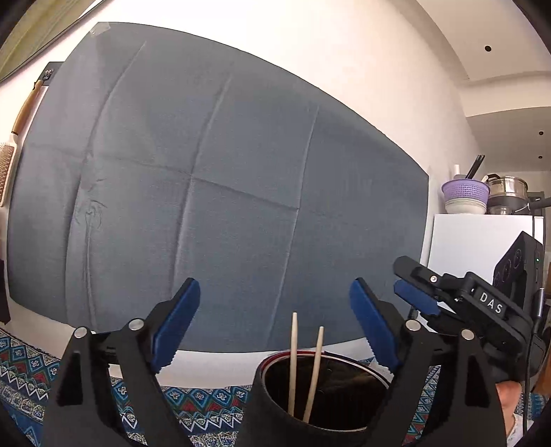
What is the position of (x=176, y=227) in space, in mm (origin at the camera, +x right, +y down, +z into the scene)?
(-156, 6, 319)

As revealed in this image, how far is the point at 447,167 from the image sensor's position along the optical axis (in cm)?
83.1

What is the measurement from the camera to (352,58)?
0.50 m

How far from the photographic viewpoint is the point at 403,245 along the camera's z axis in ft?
2.01

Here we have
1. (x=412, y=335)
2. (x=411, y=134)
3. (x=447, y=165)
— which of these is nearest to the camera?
(x=412, y=335)

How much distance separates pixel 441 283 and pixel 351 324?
45.7 centimetres

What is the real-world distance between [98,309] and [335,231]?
49.6cm

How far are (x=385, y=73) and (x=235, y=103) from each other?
2.018 ft

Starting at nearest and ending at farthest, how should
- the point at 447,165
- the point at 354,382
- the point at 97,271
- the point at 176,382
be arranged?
the point at 354,382, the point at 97,271, the point at 176,382, the point at 447,165

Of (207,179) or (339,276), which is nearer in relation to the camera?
(207,179)

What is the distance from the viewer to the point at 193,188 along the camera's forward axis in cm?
32.8

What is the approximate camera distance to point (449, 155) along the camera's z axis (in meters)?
0.85

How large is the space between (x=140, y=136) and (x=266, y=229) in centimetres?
27.5

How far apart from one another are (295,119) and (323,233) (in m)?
0.25

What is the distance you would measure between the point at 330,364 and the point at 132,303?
312 millimetres

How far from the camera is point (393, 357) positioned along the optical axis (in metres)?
0.07

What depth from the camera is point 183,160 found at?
1.049 ft

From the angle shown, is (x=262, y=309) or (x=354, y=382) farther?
(x=262, y=309)

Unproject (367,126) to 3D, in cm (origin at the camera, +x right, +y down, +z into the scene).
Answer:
(25.1, -26.5, 51.6)

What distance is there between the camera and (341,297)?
1.595 feet

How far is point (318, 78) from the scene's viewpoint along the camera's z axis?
44.1cm

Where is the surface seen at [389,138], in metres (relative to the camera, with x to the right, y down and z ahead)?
(0.353, -0.262, 0.568)

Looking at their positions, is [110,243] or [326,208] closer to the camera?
[110,243]
